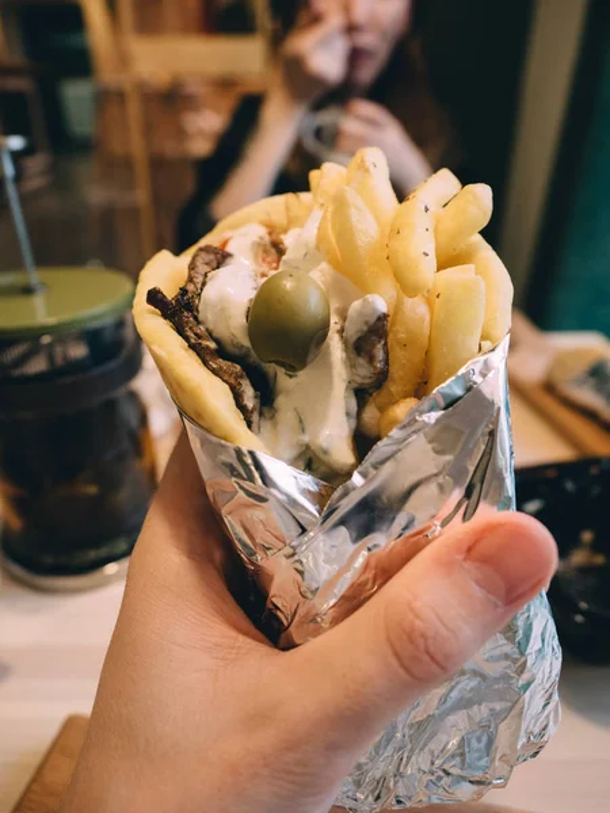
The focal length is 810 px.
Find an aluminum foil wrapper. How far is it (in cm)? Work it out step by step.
Position in the image: (368, 550)
Opposite edges: (359, 469), (481, 794)
Apparent span = √((481 − 359)² + (794 − 469)²) = 347 px
Actual span ≈ 7.7 cm
Distance from the camera = focal length × actual span / apparent span = 810 × 7.7 / 347 = 18.0 cm
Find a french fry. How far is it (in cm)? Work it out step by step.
Position in the image: (454, 323)
Opposite edges: (434, 389), (465, 266)
Apparent span = √((465 − 434)² + (389 − 266)²) = 127 px
Actual span ≈ 2.6 cm
Distance from the camera = focal length × actual span / apparent span = 810 × 2.6 / 127 = 16.6 cm
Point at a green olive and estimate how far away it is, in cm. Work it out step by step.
Position in the image: (289, 320)
Opposite edges: (283, 367), (294, 271)
Apparent span = √((294 − 283)² + (367 − 271)²) = 97 px
Actual span ≈ 2.0 cm
Distance from the camera = focal length × actual span / apparent span = 810 × 2.0 / 97 = 16.7 cm
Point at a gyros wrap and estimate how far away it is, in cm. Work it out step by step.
Position in the image: (362, 436)
Opposite edges: (292, 198), (460, 800)
Apparent span = √((460 − 292)² + (800 − 198)²) = 625 px
Actual span ≈ 13.8 cm
Distance from the camera = focal length × actual span / apparent span = 810 × 13.8 / 625 = 17.9 cm
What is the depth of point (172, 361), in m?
0.168
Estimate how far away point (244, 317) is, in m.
0.178
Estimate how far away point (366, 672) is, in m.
0.161
